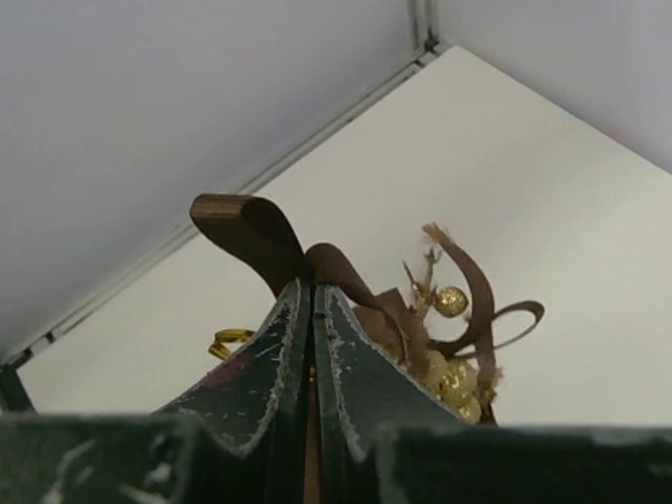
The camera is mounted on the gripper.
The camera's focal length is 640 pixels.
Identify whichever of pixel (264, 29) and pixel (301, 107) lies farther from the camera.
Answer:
pixel (301, 107)
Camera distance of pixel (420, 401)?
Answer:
8.3 cm
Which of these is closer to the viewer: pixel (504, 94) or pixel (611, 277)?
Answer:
pixel (611, 277)
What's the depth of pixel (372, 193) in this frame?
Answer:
76.8 cm
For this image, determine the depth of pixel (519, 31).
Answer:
76.3 cm
